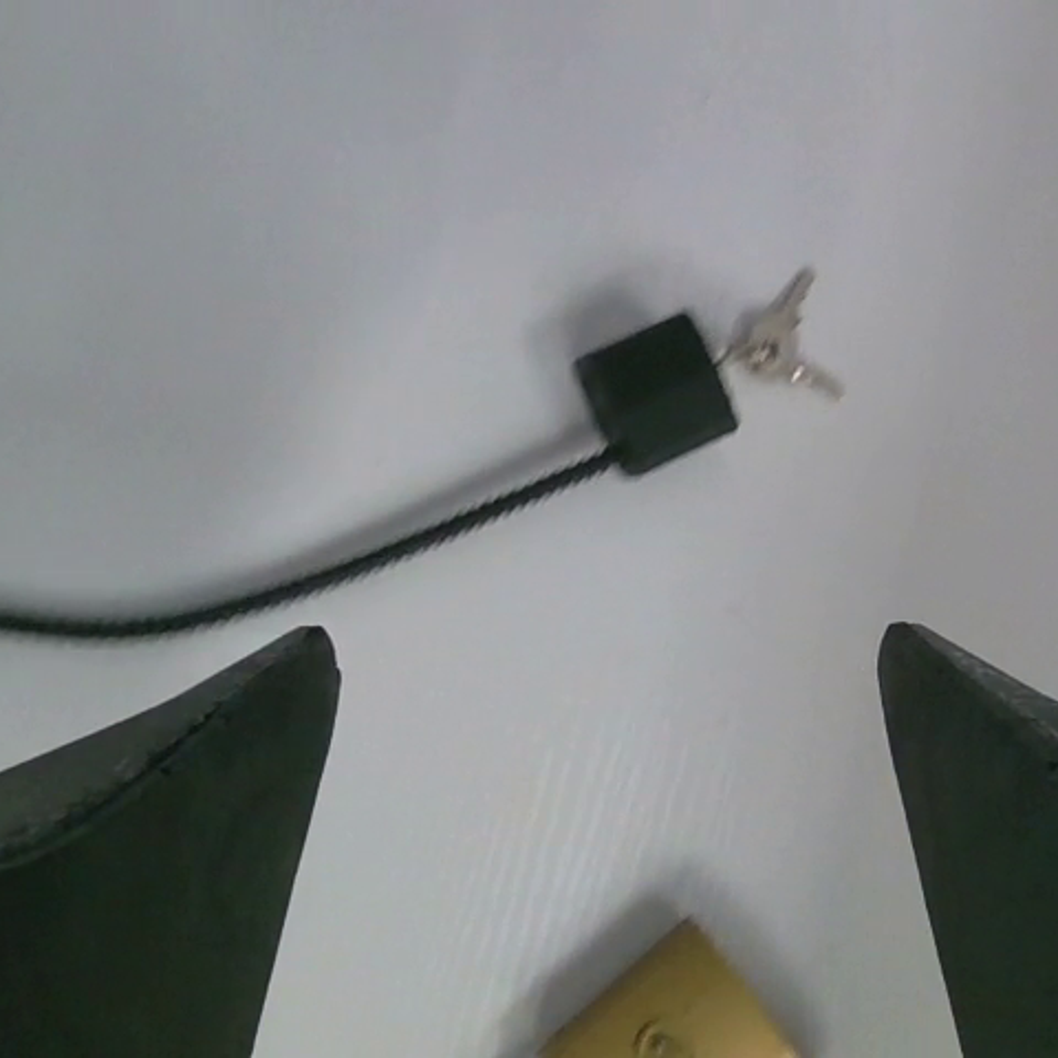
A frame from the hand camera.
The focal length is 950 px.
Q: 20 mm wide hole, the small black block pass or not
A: Nope
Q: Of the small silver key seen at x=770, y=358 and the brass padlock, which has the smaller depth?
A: The brass padlock
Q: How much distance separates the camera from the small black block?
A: Around 236 mm
